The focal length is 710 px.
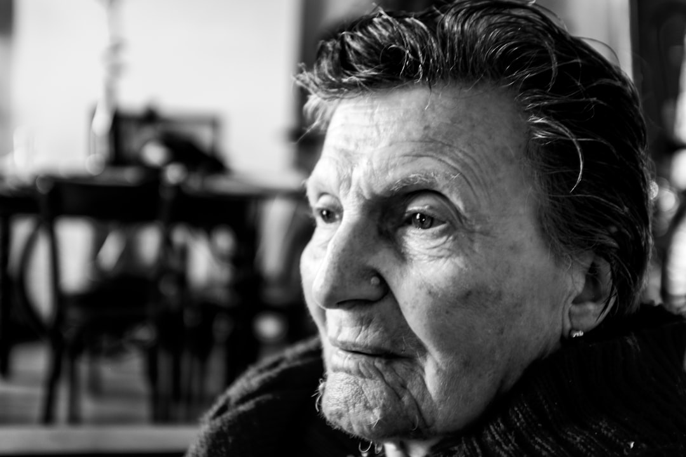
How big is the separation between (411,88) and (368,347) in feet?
0.95

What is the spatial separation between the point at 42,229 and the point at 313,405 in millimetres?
3344

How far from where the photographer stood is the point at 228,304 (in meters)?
3.30

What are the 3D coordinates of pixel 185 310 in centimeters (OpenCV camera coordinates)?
(-73, 38, 332)

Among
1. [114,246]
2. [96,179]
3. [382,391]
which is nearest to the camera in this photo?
[382,391]

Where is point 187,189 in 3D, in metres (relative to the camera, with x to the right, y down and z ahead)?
(-0.61, -0.15, 2.77)

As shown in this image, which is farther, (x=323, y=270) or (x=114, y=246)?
(x=114, y=246)

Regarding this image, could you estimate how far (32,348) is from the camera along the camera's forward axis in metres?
4.52

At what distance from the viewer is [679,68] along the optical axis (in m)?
4.43

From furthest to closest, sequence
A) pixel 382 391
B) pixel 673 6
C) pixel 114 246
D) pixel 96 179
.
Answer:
pixel 114 246 > pixel 673 6 > pixel 96 179 > pixel 382 391

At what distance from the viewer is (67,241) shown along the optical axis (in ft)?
17.2

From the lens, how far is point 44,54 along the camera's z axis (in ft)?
18.0

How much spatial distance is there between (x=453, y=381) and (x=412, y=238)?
0.52ft

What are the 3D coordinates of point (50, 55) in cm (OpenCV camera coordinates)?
(-226, -134, 550)

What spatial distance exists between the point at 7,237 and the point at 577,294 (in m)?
3.20

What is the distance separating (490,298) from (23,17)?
5.54m

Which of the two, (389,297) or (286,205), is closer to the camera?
(389,297)

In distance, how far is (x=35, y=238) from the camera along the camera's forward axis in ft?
11.9

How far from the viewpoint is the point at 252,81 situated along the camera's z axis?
5.91m

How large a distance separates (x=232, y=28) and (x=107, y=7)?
1012 mm

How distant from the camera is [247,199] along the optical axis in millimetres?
2926

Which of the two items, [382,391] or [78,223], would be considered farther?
[78,223]

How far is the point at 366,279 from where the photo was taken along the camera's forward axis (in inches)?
30.6
